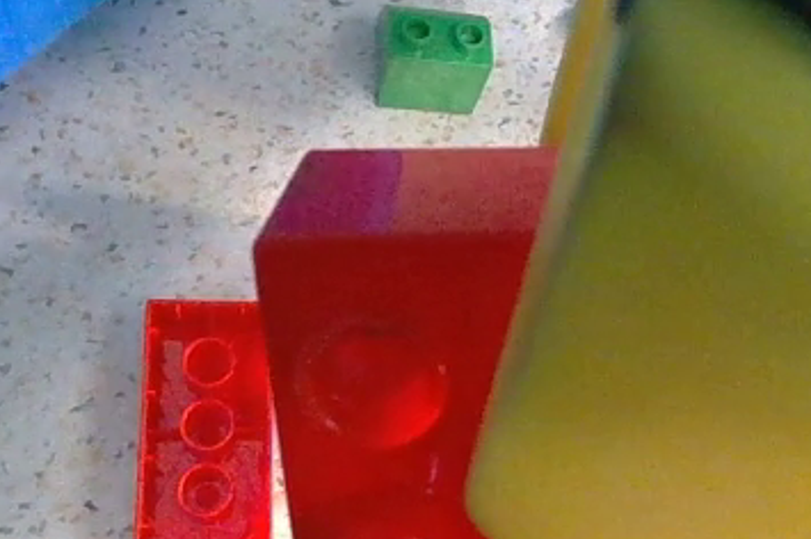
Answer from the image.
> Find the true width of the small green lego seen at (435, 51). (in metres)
0.033 metres
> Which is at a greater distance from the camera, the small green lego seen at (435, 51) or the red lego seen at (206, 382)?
the small green lego
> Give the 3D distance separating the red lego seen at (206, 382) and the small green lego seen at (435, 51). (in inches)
4.6 inches
